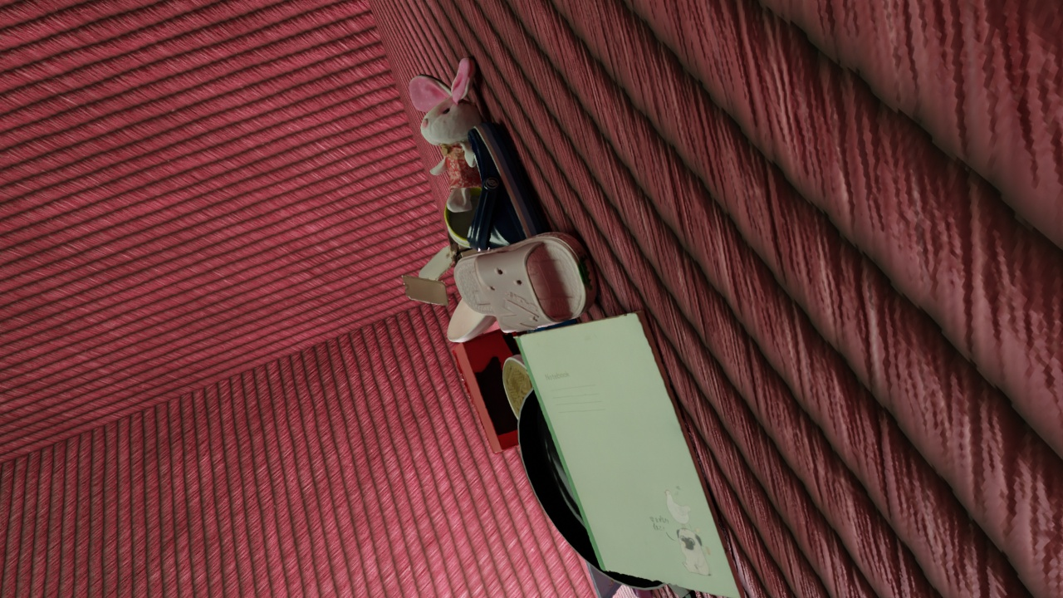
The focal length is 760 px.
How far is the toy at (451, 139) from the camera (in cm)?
102.2
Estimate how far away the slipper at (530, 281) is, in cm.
81.6
